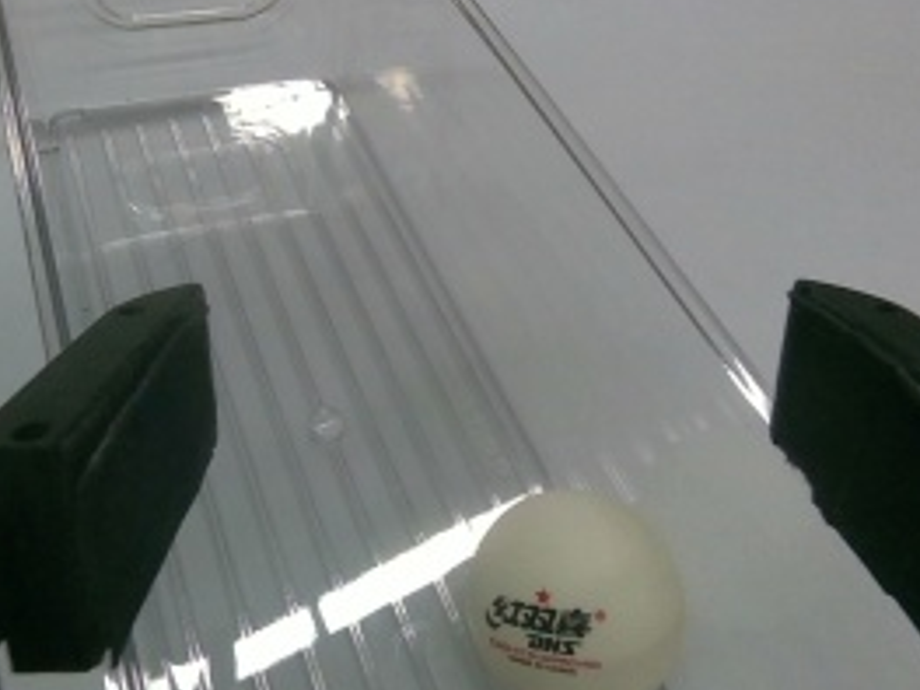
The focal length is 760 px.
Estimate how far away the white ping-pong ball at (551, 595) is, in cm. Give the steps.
Real size ≈ 4.0 cm
Edges: (460, 595), (683, 595)
Size in the image = 683 − 460 = 223 px
Depth = focal length × real size ÷ size in the image = 760 × 4.0 ÷ 223 = 13.6 cm
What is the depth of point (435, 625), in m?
0.161
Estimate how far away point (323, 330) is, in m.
0.200
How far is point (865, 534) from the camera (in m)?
0.078
